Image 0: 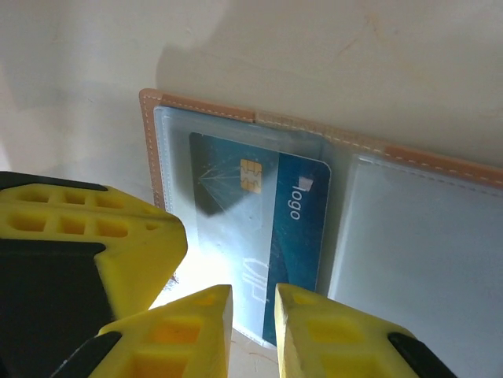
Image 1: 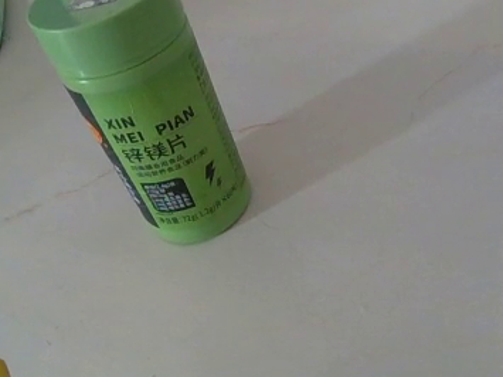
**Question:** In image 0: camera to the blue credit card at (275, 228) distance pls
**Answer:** roughly 11.2 centimetres

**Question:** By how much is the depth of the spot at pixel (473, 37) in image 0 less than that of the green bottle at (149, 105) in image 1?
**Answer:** 12.7 centimetres

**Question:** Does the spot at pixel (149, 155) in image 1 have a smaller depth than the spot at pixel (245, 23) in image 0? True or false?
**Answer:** false

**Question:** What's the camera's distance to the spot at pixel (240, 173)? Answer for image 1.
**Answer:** roughly 23.9 centimetres

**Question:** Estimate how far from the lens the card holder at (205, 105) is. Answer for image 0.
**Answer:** roughly 11.7 centimetres

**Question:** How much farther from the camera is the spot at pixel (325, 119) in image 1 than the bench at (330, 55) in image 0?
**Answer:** 19.2 centimetres

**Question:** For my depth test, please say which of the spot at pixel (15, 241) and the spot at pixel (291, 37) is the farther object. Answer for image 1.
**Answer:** the spot at pixel (291, 37)

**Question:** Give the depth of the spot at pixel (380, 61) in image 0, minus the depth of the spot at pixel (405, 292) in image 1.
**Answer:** -12.1 centimetres

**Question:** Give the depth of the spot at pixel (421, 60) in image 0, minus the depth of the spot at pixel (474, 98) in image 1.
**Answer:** -18.8 centimetres

